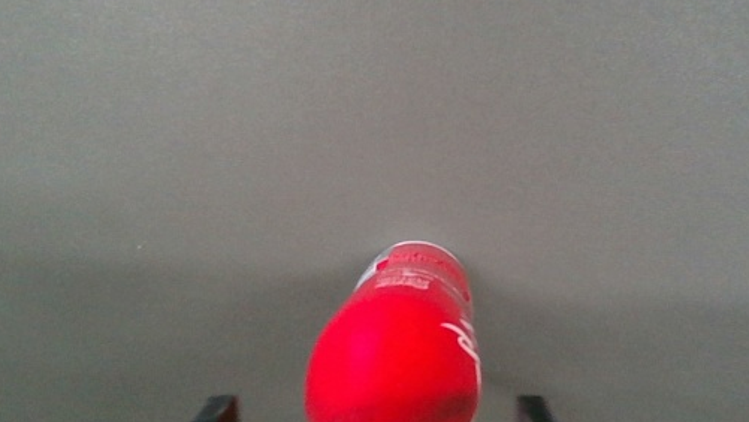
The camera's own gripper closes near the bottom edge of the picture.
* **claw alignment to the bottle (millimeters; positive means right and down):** (7, -17)
